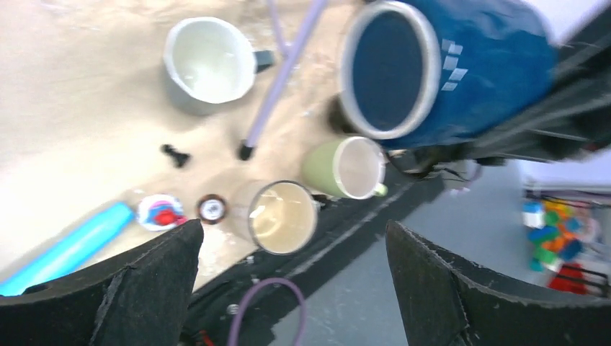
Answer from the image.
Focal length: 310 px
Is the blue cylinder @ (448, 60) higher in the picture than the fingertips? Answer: yes
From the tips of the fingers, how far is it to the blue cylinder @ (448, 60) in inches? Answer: about 4.2 inches
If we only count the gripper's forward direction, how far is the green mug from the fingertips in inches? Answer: about 8.9 inches
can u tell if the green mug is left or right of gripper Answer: right
